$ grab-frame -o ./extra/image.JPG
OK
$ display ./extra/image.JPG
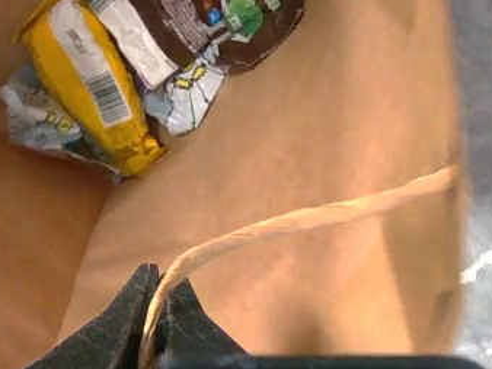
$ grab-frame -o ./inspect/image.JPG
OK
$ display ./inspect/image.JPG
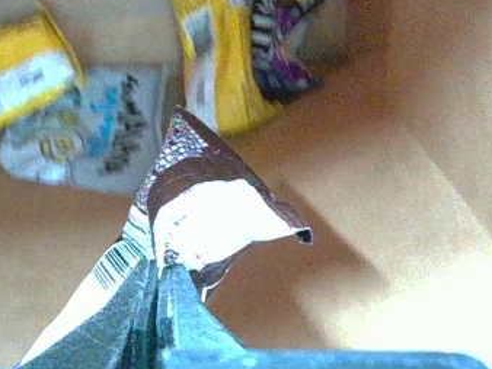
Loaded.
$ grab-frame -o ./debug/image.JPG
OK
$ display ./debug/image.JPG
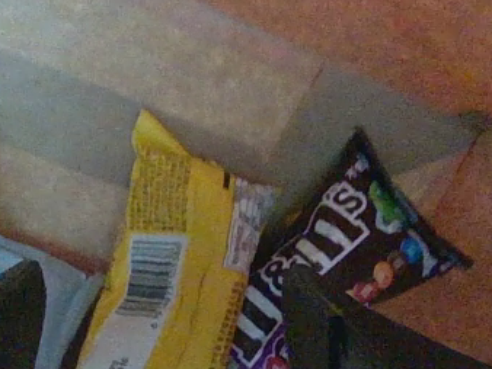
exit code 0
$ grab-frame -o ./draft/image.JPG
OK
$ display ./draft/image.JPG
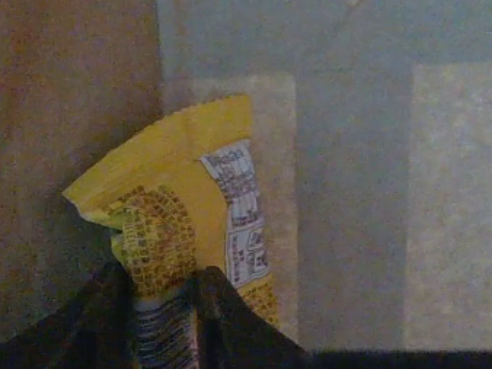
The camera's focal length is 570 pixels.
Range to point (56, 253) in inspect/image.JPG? 295 millimetres.
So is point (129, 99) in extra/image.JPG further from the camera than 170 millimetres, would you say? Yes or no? Yes.
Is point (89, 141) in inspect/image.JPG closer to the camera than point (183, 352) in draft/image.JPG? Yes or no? No.
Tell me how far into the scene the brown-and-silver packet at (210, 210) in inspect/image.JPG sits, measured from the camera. 144 millimetres.
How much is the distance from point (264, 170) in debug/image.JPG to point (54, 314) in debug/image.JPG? 92 millimetres.
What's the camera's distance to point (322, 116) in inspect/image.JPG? 334 millimetres.
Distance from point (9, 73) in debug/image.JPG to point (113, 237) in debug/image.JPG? 69 millimetres.
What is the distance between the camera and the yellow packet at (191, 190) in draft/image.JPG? 142 millimetres.
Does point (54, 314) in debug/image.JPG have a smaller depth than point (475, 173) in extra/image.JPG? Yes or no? Yes.
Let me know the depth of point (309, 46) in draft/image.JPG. 156 millimetres.
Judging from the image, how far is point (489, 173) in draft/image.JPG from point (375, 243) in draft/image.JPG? 35 millimetres.
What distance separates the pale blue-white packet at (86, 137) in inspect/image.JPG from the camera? 341 millimetres.
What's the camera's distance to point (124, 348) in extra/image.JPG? 85 millimetres.
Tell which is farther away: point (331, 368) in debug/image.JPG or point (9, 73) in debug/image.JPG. Point (9, 73) in debug/image.JPG.
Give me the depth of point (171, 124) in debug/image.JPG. 201 millimetres.
